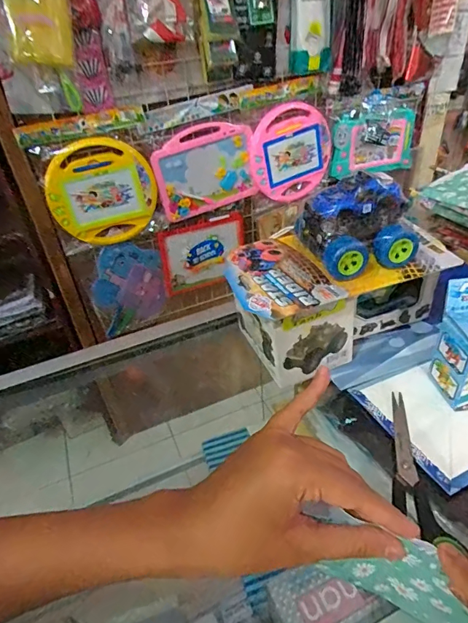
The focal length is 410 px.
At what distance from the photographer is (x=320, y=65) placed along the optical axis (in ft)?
3.776

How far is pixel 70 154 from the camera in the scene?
1058 millimetres

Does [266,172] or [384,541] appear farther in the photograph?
[266,172]

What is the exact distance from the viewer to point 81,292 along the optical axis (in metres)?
1.343

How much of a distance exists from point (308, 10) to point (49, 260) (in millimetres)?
974

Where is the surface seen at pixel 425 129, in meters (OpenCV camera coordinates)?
(0.696, -0.663, 1.500)

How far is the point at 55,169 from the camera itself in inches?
41.64

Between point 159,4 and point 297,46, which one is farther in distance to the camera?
point 297,46

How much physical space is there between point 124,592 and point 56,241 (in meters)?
0.885

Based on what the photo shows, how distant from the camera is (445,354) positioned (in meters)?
0.369

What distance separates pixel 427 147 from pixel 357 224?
4.636 ft

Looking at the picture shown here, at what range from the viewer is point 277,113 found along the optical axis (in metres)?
1.198

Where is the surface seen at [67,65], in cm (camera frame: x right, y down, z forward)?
(-37.4, -55.5, 93.1)

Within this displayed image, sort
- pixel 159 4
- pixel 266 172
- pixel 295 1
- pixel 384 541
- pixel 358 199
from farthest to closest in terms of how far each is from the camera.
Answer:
1. pixel 266 172
2. pixel 295 1
3. pixel 159 4
4. pixel 358 199
5. pixel 384 541

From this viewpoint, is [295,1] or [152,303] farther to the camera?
[152,303]

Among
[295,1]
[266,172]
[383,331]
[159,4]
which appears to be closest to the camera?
[383,331]

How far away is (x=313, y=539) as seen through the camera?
209mm

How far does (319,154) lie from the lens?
131.9 cm

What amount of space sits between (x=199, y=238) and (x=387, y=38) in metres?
0.768

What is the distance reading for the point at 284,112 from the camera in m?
1.208

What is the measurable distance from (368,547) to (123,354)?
0.341 meters

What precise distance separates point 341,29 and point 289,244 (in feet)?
3.181

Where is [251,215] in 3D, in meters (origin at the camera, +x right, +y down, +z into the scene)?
(0.057, -0.315, 1.356)
